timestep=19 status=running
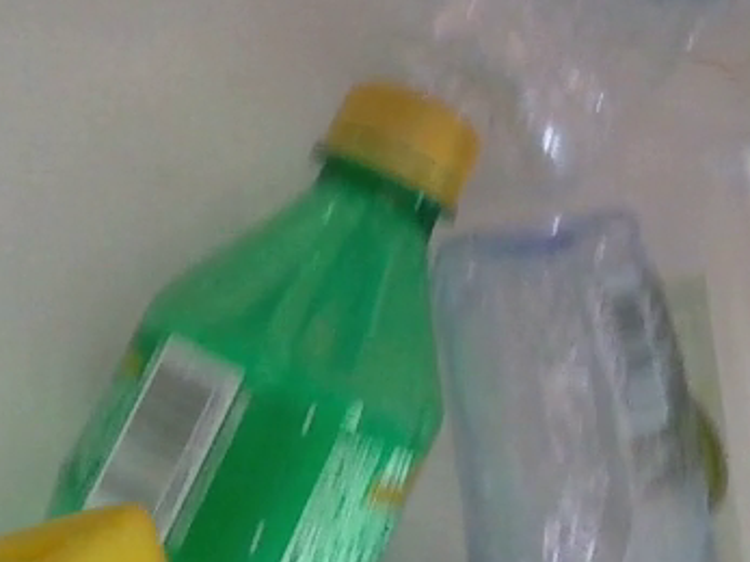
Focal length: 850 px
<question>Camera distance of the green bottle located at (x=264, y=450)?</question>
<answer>The distance from the camera to the green bottle located at (x=264, y=450) is 5.4 inches.</answer>
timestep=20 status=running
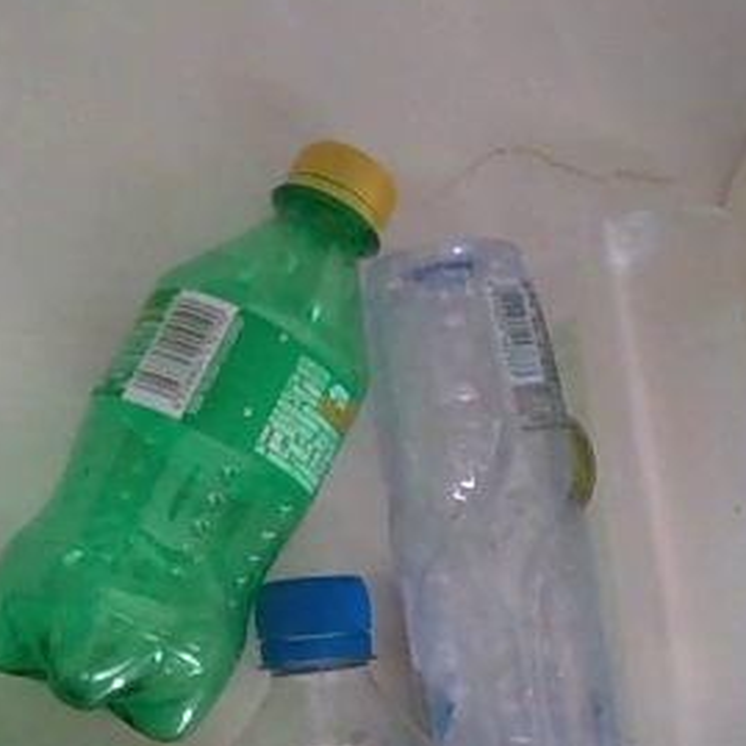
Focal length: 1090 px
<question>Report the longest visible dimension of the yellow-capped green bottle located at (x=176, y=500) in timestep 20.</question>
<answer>Based on the photo, the length of the yellow-capped green bottle located at (x=176, y=500) in timestep 20 is estimated at 6.2 inches.</answer>
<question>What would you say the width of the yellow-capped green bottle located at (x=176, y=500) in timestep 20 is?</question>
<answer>To fit around the yellow-capped green bottle located at (x=176, y=500) in timestep 20, the fingers should spread 2.2 inches.</answer>
